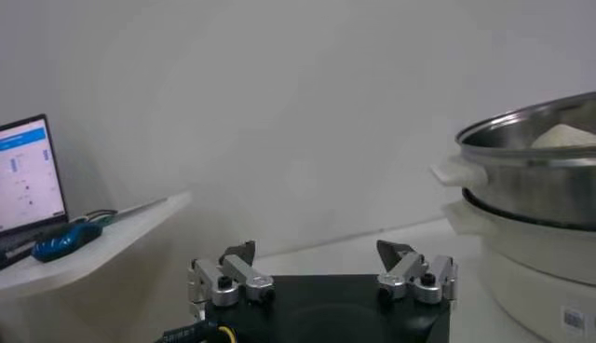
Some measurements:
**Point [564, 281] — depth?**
281 millimetres

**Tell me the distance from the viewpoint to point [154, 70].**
671 millimetres

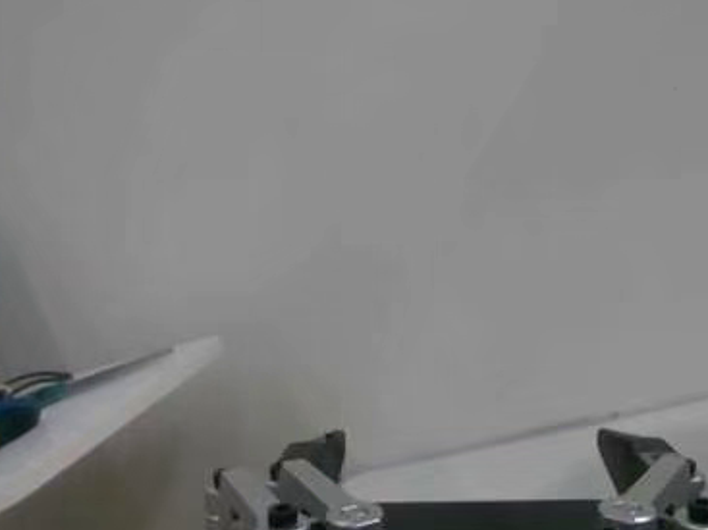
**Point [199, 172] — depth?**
724 millimetres

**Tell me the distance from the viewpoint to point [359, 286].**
701 millimetres

